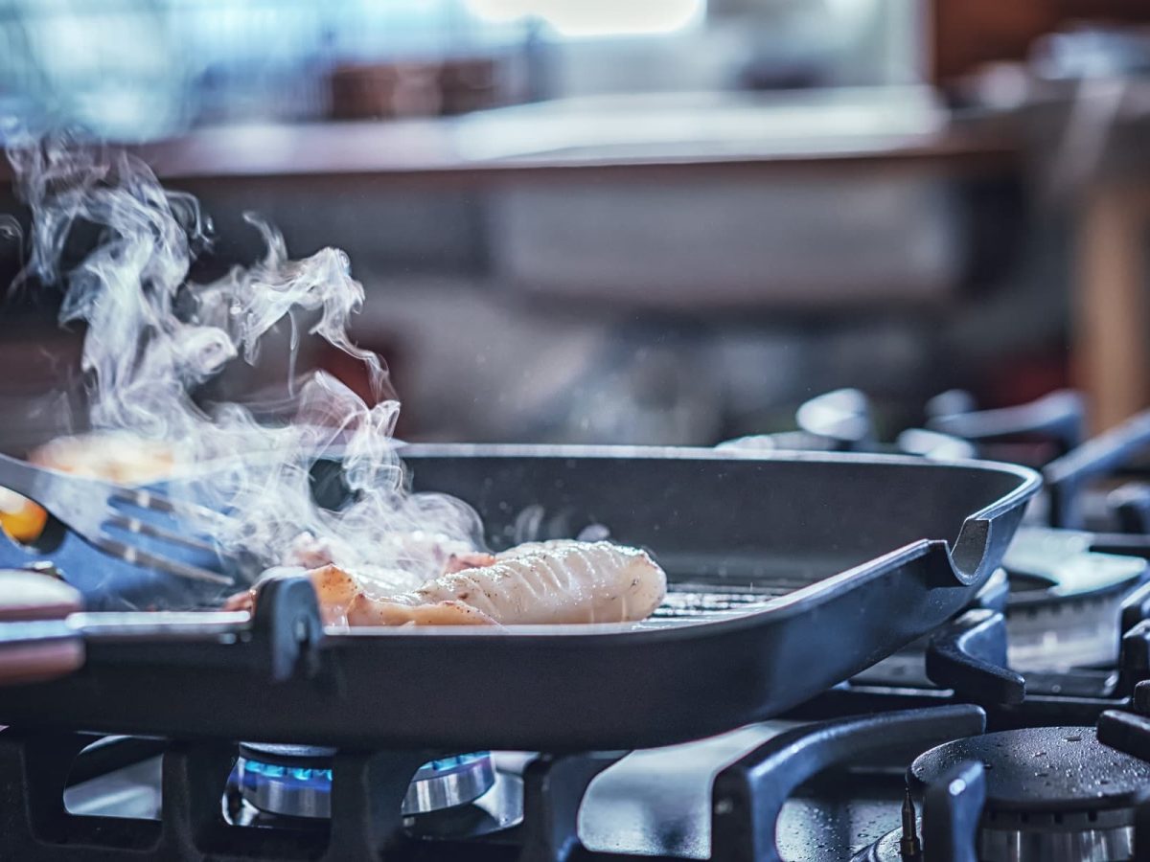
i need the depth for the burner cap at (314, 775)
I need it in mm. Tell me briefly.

Looks like 610 mm.

